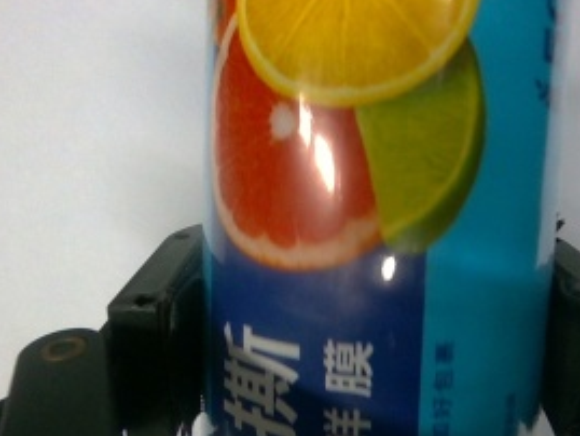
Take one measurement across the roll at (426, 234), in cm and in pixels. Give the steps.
Physical size ≈ 5.4 cm
Edges: (207, 233), (552, 236)
Apparent size = √((552 - 207)² + (236 - 233)²) = 345 px
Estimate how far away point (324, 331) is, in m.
0.068
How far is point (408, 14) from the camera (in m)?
0.061
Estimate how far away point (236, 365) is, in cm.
7.5
